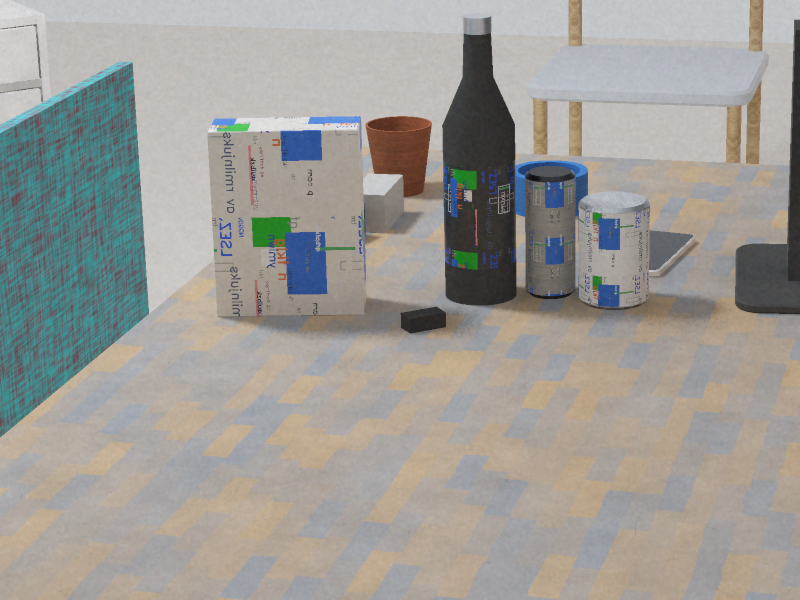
**Question:** So which is further, the spot at (x=551, y=88) or the bottle at (x=479, y=179)?
**Answer:** The spot at (x=551, y=88)

**Question:** So which is further, the spot at (x=339, y=592) or the spot at (x=507, y=257)?
**Answer:** The spot at (x=507, y=257)

**Question:** What's the z-distance of the block at (x=423, y=320) from the camera? Use metres.
**Answer:** 2.18 m

